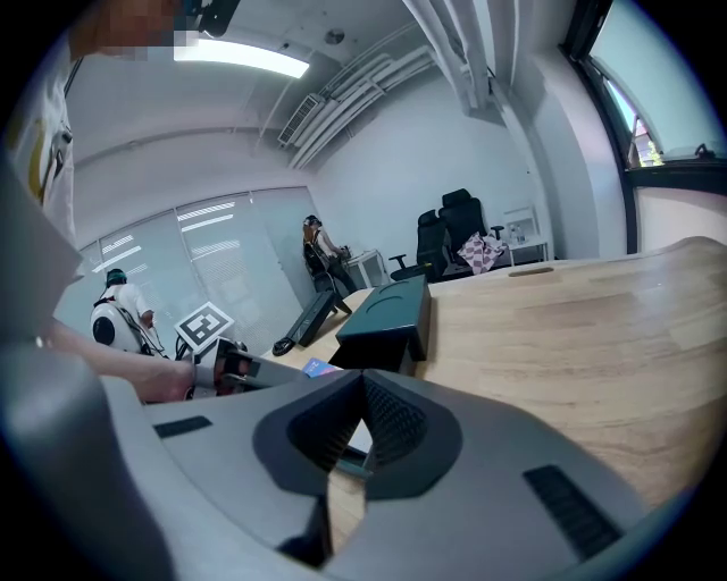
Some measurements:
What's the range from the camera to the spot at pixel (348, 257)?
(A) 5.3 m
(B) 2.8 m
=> (B)
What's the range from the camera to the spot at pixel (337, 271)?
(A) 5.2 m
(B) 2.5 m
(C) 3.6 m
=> (B)
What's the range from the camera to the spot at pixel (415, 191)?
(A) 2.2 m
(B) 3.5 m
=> (A)
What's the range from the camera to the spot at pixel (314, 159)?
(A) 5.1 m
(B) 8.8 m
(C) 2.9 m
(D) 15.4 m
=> (C)
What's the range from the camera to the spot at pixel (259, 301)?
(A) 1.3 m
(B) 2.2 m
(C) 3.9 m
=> (B)
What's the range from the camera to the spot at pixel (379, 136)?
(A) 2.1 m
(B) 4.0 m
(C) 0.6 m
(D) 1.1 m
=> (A)
